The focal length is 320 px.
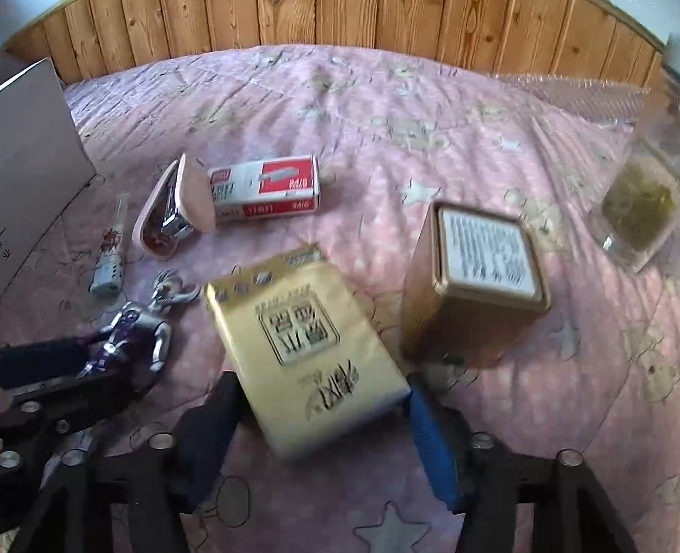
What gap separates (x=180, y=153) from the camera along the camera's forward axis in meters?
0.22

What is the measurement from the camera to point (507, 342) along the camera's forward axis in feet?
0.36

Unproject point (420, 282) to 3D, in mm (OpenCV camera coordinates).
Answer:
(30, 2, 116)

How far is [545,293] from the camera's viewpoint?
9.8 cm

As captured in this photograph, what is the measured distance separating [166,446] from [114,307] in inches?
4.17

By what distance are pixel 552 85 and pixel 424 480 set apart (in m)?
0.55

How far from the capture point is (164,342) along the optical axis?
0.12 meters

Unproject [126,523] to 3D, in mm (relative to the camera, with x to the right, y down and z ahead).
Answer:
(-85, 99, 78)

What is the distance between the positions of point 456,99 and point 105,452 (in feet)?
1.36

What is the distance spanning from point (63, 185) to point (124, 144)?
0.08 metres

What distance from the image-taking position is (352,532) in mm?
89

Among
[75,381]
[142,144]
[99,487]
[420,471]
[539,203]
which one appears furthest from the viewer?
[142,144]

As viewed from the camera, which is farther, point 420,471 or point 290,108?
point 290,108

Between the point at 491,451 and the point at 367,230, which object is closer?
the point at 491,451

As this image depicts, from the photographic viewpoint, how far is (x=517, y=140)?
0.26 m

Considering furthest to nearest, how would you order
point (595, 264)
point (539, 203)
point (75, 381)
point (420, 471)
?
point (539, 203) → point (595, 264) → point (420, 471) → point (75, 381)

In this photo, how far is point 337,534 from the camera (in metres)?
0.09

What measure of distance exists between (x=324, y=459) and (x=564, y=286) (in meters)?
0.16

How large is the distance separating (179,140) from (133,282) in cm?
14.8

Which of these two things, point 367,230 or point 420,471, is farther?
point 367,230

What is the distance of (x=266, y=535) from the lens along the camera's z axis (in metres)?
0.09

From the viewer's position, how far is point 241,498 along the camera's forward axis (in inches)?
3.70

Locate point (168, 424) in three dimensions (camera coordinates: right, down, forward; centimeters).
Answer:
(-7.0, 6.0, 10.8)
